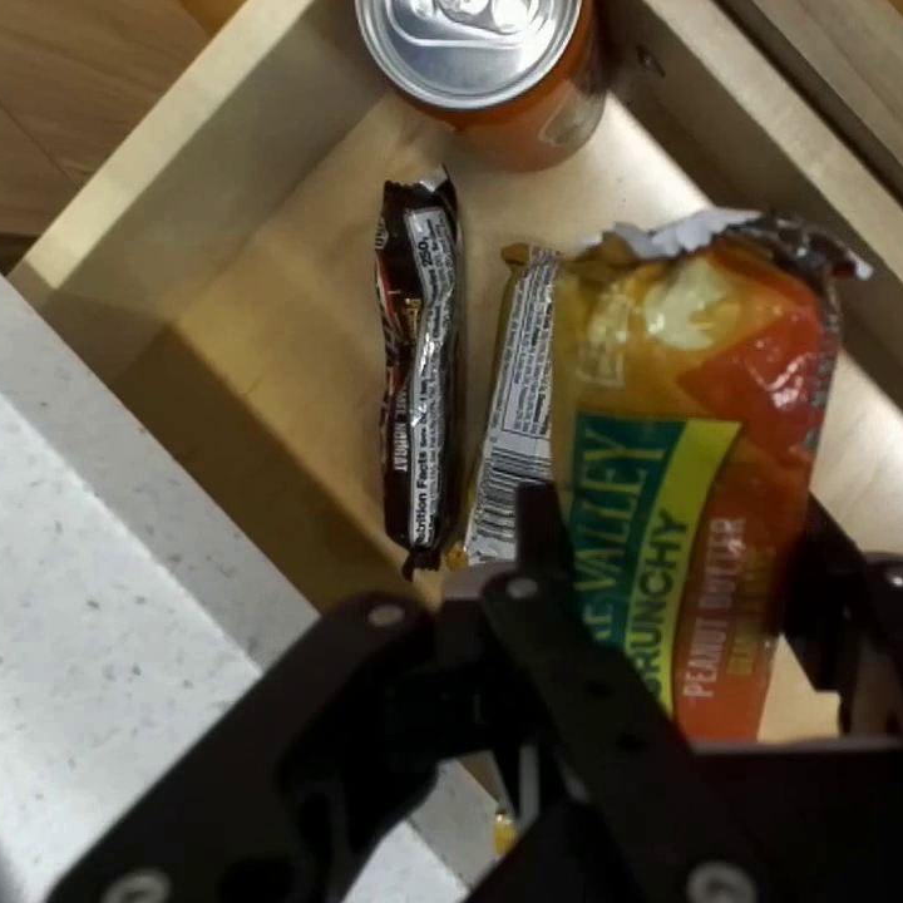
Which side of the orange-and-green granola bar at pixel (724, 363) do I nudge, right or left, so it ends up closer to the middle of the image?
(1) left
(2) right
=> 2
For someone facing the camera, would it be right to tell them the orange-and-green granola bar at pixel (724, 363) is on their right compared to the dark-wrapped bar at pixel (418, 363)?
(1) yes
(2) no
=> 2
